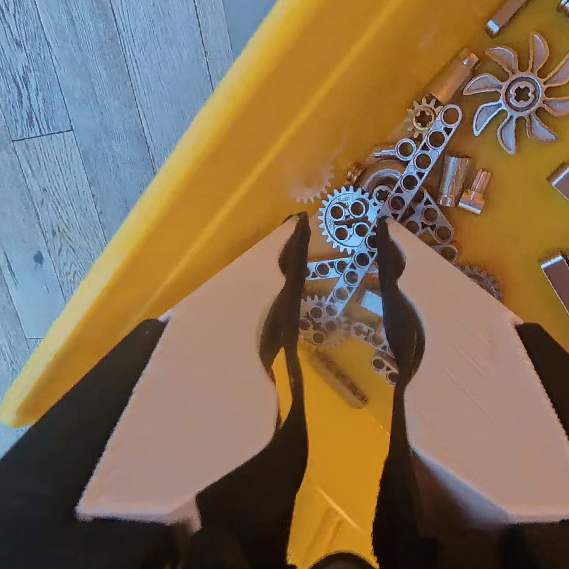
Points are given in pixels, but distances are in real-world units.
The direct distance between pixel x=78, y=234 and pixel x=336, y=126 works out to 112.5 centimeters.
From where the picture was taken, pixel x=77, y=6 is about 96.5 centimeters away.
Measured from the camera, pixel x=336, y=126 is 12.7 centimeters away.
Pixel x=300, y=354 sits 20.9 centimeters from the camera.
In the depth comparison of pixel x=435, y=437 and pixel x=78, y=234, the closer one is pixel x=435, y=437.
